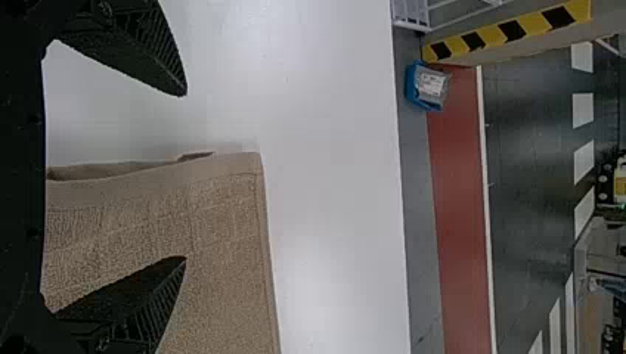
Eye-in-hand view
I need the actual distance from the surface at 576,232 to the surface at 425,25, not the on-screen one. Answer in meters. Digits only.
5.81
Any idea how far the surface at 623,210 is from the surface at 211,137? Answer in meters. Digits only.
9.21
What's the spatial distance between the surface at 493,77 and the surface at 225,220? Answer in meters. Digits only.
3.25
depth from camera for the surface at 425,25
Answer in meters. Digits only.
1.86
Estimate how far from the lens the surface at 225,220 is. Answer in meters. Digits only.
0.25
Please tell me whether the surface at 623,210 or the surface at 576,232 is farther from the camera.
surface at 623,210
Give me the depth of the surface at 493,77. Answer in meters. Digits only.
2.86
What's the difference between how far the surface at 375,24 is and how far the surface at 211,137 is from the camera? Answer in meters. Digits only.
0.12
